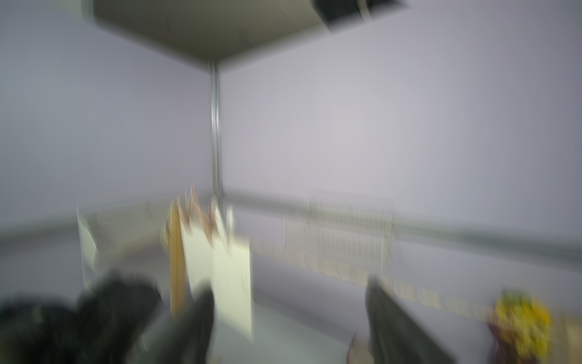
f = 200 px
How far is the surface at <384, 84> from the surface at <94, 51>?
83.8 cm.
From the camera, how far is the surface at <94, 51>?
59.2 cm.
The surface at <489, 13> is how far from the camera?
44.6 cm.
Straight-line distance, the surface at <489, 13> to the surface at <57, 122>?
107.9 cm.
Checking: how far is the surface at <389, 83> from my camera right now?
56.1 cm.
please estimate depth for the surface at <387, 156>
58.2 cm.
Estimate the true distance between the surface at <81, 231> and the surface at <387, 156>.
86.8 cm.
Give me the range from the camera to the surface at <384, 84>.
56.9 cm.
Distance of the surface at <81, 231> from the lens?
55.6 cm.
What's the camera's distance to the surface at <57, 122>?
54.0 cm.
